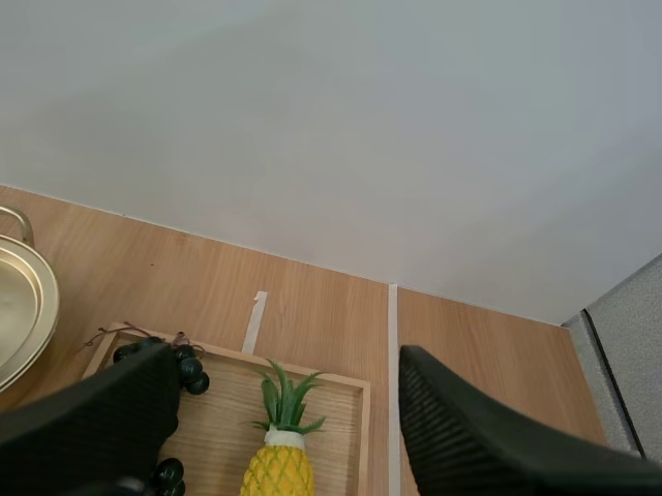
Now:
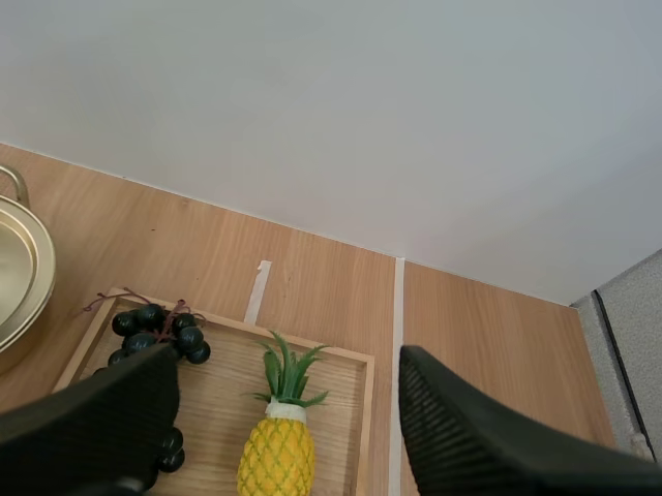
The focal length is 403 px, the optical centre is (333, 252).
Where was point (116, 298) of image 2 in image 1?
[117, 332]
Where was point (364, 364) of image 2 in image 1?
[361, 390]
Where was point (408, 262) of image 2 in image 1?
[400, 288]
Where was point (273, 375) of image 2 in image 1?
[271, 403]
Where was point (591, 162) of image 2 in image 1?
[567, 188]
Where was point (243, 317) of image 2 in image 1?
[241, 347]
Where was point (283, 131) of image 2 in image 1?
[276, 168]
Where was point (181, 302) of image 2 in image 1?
[180, 334]
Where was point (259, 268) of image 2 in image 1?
[255, 298]
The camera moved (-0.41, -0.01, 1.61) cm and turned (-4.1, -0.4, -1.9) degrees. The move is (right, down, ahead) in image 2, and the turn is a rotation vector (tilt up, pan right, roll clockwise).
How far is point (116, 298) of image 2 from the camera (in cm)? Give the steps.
Same point in image 1: (117, 332)
Lens distortion: small
Corrected for the turn = (117, 332) rotated by (4.1, 0.4, 1.9) degrees = (121, 295)
Disparity in x = 121 − 116 = 5 px, too small to triangulate
Depth ≈ 36.7 cm
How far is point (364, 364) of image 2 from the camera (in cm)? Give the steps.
Same point in image 1: (361, 390)
Lens distortion: small
Corrected for the turn = (361, 390) rotated by (4.1, 0.4, 1.9) degrees = (359, 359)
Disparity in x = 359 − 364 = -5 px, too small to triangulate
Depth ≈ 40.4 cm
